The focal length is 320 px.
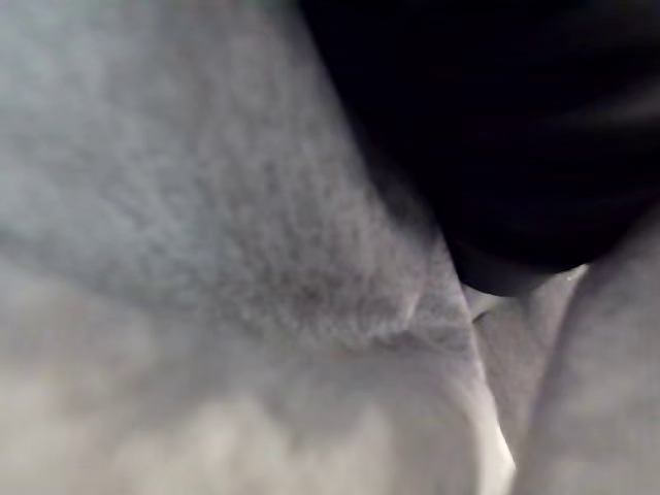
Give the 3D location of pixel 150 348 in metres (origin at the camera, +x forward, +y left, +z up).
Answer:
(0.066, 0.038, -0.017)

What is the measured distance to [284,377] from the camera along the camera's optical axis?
0.258 ft

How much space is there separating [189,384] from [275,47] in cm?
7.7

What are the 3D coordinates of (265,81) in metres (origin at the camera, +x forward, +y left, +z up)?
(0.084, 0.019, 0.048)

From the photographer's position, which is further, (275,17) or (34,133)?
(275,17)

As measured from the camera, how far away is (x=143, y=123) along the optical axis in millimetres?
65

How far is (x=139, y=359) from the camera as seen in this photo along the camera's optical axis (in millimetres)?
64

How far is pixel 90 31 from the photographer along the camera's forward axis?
0.06 meters

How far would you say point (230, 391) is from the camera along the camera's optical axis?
0.07m

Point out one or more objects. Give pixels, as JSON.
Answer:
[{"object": "dark ribbed cover", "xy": [496, 133]}]

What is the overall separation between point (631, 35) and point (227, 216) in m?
0.11

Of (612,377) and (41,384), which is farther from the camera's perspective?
(612,377)

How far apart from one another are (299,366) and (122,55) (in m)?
0.07

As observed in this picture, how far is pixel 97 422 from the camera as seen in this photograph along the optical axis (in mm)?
55

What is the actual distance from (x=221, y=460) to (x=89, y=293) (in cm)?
4.1

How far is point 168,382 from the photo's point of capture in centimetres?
6.5

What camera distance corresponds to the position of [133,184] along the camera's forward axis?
66 millimetres

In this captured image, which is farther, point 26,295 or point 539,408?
point 539,408
